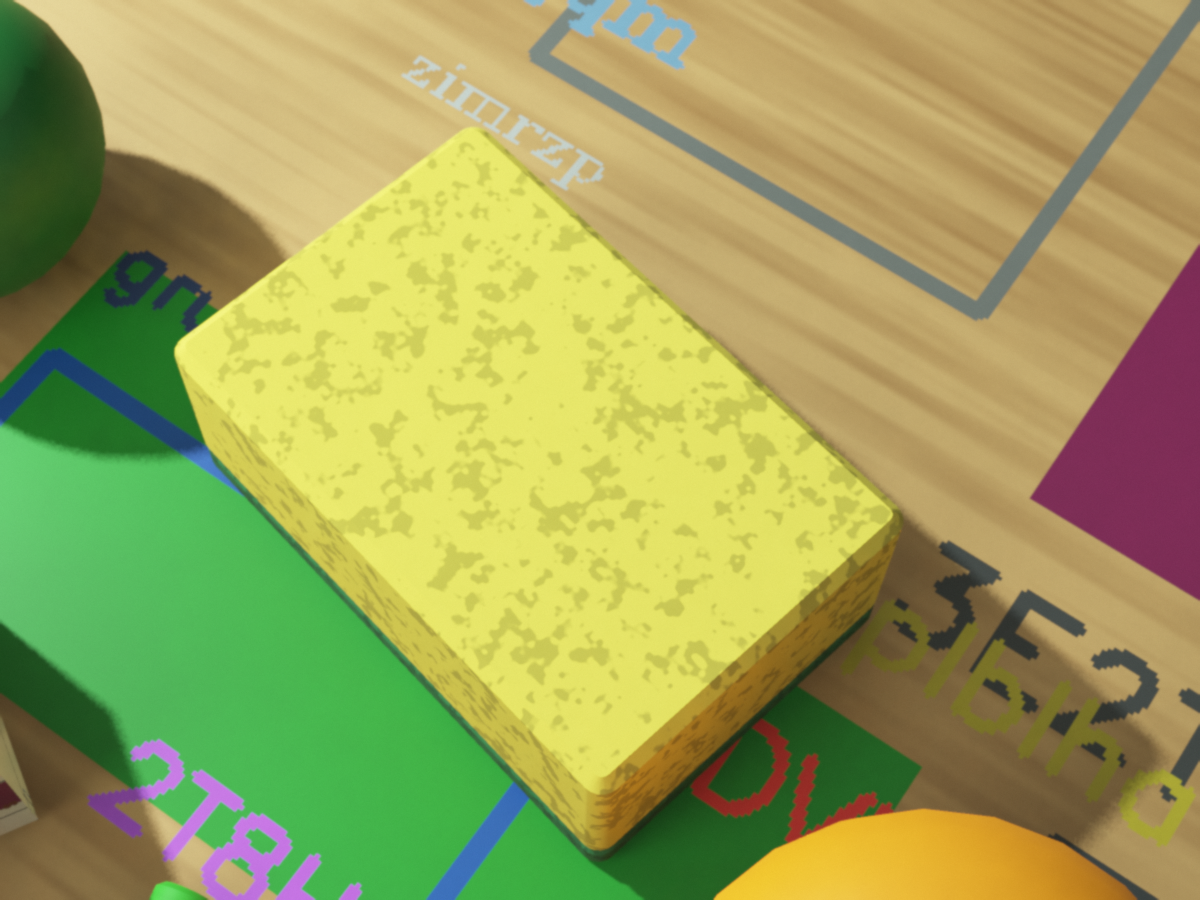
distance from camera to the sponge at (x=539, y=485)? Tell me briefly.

About 31.2cm.

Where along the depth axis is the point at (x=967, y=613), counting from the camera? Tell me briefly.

Close to 34.8cm.

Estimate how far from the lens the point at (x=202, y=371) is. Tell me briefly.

32.1cm.

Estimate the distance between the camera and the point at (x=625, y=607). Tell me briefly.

It's 30.4cm away.

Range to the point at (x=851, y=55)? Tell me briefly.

About 39.9cm.

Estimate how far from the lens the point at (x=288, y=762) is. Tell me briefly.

33.4cm from the camera.

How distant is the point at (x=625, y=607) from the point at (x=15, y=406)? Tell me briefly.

roughly 12.7cm

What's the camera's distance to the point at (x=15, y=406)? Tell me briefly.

Somewhere near 36.2cm.

